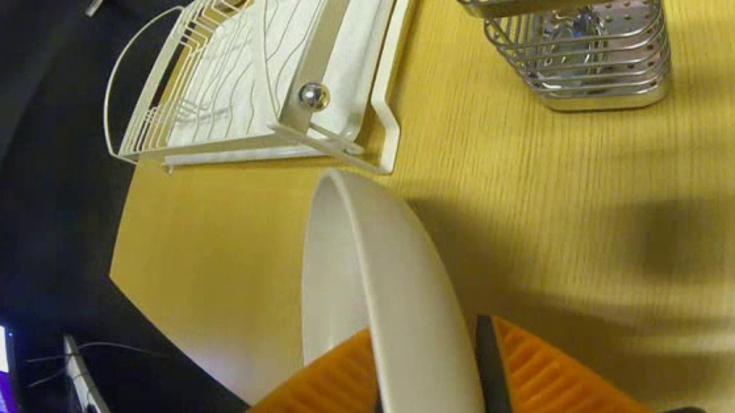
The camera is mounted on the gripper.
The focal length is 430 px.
Between the plate @ (x=393, y=321) and point (x=333, y=5), the one that lies farther from the camera is point (x=333, y=5).
Between the dish rack @ (x=278, y=30) and point (x=673, y=16), the one that lies farther from the camera is the dish rack @ (x=278, y=30).
Between point (x=489, y=411) and point (x=263, y=367), the one that lies farther from the camera is point (x=263, y=367).
